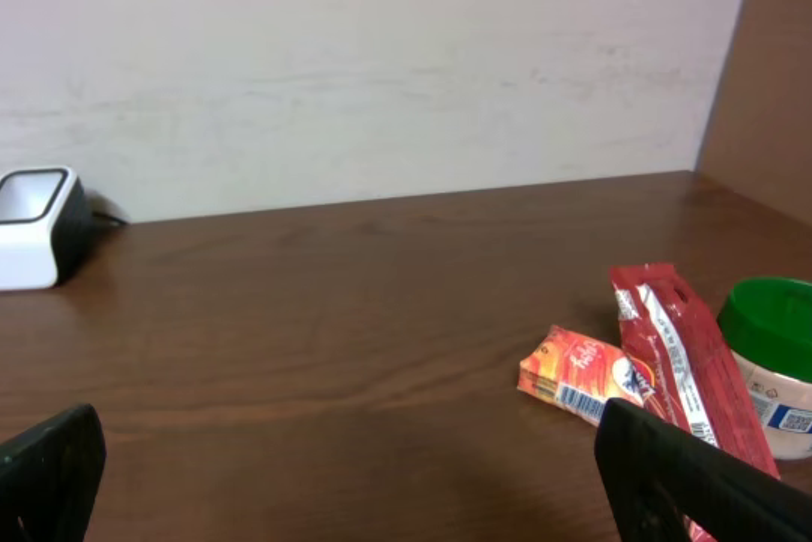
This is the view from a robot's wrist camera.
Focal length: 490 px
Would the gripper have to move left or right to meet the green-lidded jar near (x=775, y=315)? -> right
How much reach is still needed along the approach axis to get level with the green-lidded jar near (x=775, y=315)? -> 15 cm
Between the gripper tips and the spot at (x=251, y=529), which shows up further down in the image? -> the spot at (x=251, y=529)
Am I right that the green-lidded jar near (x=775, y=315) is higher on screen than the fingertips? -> yes
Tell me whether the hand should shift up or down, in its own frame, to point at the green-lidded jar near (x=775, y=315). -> down
